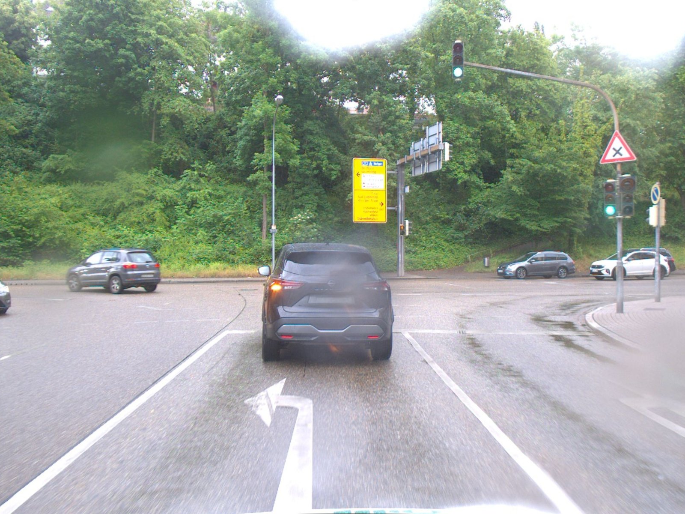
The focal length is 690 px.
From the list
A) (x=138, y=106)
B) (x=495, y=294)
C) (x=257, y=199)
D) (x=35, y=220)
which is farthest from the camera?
(x=138, y=106)

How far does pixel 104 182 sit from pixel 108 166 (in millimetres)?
1393

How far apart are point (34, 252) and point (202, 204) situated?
10405 millimetres

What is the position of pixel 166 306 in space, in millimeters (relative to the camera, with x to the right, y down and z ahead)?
(-5270, 1409, 20801)

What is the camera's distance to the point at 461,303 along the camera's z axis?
70.8 ft

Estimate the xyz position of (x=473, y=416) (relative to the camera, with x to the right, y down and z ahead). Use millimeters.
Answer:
(1238, 1439, 6521)

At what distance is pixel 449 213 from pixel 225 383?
41.9 metres

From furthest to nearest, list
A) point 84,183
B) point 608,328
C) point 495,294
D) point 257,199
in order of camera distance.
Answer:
point 84,183 > point 257,199 > point 495,294 > point 608,328

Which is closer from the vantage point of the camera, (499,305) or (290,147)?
(499,305)

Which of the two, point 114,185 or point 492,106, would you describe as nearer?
point 492,106

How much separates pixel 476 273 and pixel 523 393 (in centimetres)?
3643

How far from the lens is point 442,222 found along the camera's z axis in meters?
49.0

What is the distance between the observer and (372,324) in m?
8.77

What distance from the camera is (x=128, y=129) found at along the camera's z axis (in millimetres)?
51114

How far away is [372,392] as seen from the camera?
7658 millimetres

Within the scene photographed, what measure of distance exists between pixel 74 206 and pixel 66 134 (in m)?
11.2

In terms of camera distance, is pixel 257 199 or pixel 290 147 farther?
pixel 257 199

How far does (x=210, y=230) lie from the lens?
43972mm

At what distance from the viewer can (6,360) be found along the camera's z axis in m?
10.7

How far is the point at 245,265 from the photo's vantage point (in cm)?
4215

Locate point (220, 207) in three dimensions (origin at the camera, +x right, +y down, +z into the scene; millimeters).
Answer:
(-7702, -2985, 43787)

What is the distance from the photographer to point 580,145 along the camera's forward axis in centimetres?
4557

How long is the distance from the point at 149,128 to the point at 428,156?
86.8 ft
